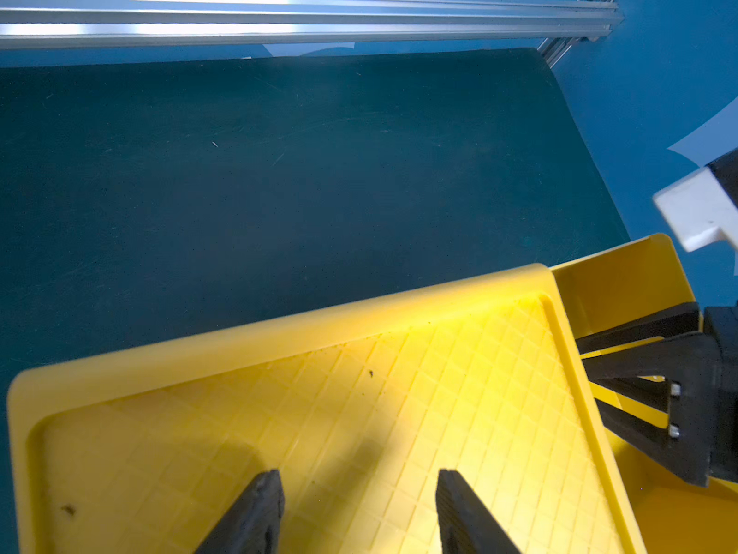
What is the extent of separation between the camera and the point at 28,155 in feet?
0.905

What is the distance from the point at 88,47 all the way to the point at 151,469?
1.167ft

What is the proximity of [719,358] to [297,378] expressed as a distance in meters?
0.207

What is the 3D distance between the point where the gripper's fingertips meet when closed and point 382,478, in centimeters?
2.0

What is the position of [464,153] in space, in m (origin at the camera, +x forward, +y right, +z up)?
(0.454, 0.136, 0.163)

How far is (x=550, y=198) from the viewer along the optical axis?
493mm

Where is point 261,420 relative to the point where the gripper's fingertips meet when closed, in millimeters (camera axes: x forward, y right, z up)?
(8, -33, 10)

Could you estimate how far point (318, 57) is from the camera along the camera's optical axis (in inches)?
16.04

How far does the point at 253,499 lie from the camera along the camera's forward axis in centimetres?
7.4

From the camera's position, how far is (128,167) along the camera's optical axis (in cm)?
30.1

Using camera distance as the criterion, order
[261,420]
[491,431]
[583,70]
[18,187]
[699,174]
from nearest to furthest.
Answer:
[261,420] → [491,431] → [699,174] → [18,187] → [583,70]

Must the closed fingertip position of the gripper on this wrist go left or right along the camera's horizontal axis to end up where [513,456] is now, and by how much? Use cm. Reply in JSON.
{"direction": "right", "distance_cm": 6.2}

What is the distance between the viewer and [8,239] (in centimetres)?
25.6

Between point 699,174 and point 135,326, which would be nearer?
point 699,174

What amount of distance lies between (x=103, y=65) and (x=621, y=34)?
0.696m

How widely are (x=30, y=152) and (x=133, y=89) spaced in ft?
0.352

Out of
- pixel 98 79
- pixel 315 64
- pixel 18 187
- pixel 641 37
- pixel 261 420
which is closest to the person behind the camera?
pixel 261 420

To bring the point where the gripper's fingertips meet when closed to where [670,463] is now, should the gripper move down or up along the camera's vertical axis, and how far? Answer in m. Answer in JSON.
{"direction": "down", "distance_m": 0.037}

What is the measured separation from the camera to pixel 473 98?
1.600 feet

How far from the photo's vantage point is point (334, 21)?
346 millimetres

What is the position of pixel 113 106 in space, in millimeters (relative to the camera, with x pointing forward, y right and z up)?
(310, -256, 159)

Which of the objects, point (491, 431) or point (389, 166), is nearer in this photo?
point (491, 431)

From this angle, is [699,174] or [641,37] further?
[641,37]

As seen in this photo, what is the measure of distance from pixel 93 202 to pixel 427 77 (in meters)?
0.436

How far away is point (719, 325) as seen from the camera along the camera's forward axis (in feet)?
0.560

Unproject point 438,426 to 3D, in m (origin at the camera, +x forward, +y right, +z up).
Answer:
(0.119, 0.027, -0.055)

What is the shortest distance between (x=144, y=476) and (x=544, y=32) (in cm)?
62.3
